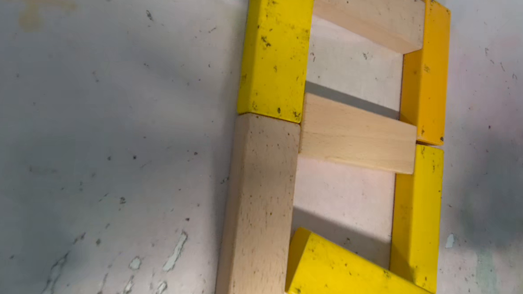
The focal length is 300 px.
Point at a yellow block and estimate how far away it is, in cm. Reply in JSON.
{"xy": [272, 78], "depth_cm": 13.9}
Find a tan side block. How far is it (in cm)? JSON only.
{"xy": [263, 163], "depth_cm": 13.4}
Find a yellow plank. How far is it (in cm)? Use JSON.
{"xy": [414, 244], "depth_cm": 18.6}
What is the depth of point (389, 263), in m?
0.195
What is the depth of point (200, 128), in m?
0.135
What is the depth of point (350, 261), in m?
0.157
